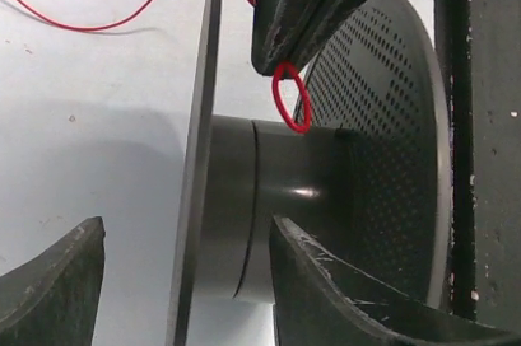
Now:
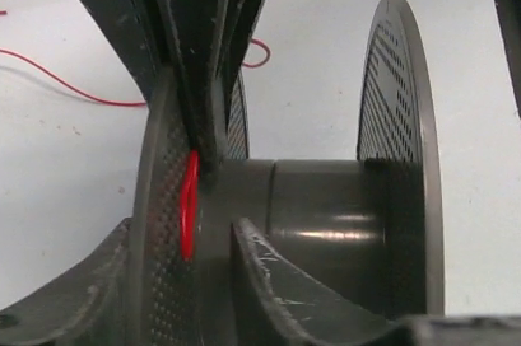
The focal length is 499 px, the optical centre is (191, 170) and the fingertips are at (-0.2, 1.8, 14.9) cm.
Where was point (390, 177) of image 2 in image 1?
[364, 150]
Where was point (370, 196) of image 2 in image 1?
[339, 165]
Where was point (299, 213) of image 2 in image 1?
[283, 177]
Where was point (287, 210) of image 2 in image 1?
[272, 174]
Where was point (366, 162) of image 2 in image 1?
[335, 131]
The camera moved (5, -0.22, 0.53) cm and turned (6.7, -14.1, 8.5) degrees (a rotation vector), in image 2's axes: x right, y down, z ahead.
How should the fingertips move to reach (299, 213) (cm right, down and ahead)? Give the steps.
In image 1: (283, 177)
Lens distortion: small
With the camera's turn undone = (283, 177) rotated by (-6.7, 14.1, -8.5) degrees = (424, 214)
Disparity in x = 424 - 299 = 125 px
Pixels from centre = 424 - 191 = 233 px
Depth = (focal length * move right - pixels from centre * move ahead) / disparity = (499 * 5 - 233 * 0.53) / 125 = (2495 - 123.49) / 125 = 2371.51 / 125 = 19.0 cm
Right of the camera = (x - centre x) * depth / focal length = (299 - 191) * 19.0 / 499 = 4.1 cm
Down from the camera = (y - centre y) * depth / focal length = (213 - 170) * 19.0 / 499 = 1.6 cm
Offset = (right, down, depth) - fingertips = (4.1, 1.6, 19.0) - (-0.2, 1.8, 14.9) = (4.3, -0.2, 4.1) cm
Would the fingertips close on that exact spot? no
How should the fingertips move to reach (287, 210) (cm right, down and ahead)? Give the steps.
In image 1: (272, 174)
Lens distortion: small
With the camera's turn undone = (272, 174) rotated by (-6.7, 14.1, -8.5) degrees = (411, 213)
Disparity in x = 411 - 287 = 124 px
Pixels from centre = 411 - 191 = 220 px
Depth = (focal length * move right - pixels from centre * move ahead) / disparity = (499 * 5 - 220 * 0.53) / 124 = (2495 - 116.6) / 124 = 2378.4 / 124 = 19.2 cm
Right of the camera = (x - centre x) * depth / focal length = (287 - 191) * 19.2 / 499 = 3.7 cm
Down from the camera = (y - centre y) * depth / focal length = (210 - 170) * 19.2 / 499 = 1.5 cm
Offset = (right, down, depth) - fingertips = (3.7, 1.5, 19.2) - (-0.2, 1.8, 14.9) = (3.9, -0.3, 4.3) cm
Would the fingertips close on that exact spot? no
